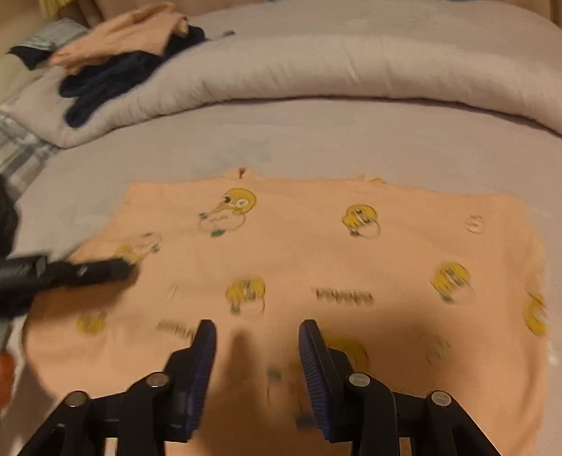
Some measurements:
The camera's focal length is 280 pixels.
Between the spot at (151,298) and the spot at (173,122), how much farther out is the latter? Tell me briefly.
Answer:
It's 17.5 cm farther away.
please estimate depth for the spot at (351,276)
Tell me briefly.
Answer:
It's roughly 15.1 cm from the lens.
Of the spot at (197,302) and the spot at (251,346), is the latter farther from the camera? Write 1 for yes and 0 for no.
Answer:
0
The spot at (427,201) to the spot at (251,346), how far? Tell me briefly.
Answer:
14.5 cm
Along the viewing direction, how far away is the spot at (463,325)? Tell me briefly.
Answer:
Roughly 11.5 cm.
